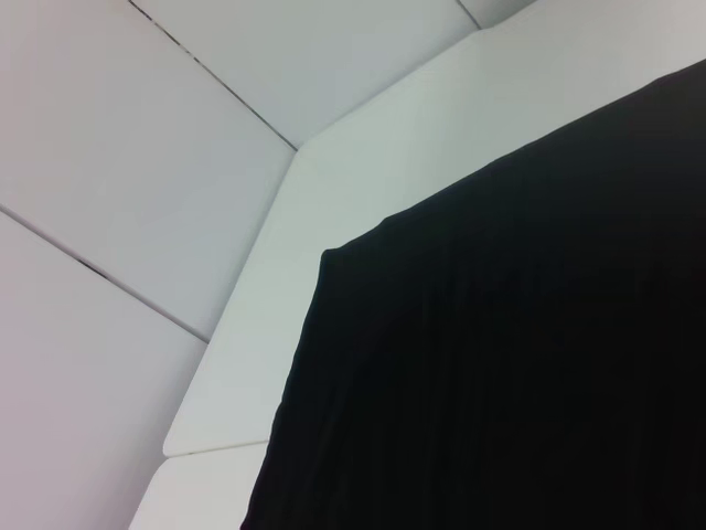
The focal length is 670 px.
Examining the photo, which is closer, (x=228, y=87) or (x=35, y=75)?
(x=35, y=75)

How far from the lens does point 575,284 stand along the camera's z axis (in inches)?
19.30

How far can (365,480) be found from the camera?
0.534 meters

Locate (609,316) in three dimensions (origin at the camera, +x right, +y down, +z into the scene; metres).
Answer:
(0.168, 0.033, 0.451)

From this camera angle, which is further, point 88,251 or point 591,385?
point 88,251

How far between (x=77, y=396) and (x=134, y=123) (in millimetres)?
376

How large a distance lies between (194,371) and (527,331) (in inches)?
21.97

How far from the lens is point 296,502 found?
1.903 ft

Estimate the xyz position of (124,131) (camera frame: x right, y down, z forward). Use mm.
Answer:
(-320, -185, 916)

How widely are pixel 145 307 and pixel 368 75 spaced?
45.4cm

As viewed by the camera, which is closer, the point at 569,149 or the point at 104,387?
the point at 569,149

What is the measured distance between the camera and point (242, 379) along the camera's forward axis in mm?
793

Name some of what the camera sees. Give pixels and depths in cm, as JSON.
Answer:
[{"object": "shirt", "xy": [530, 353], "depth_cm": 48.3}]

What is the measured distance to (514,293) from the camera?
531mm

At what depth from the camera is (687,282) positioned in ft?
1.390

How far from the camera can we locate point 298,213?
962mm

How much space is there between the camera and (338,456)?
0.574m

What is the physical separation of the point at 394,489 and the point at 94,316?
50.2 cm
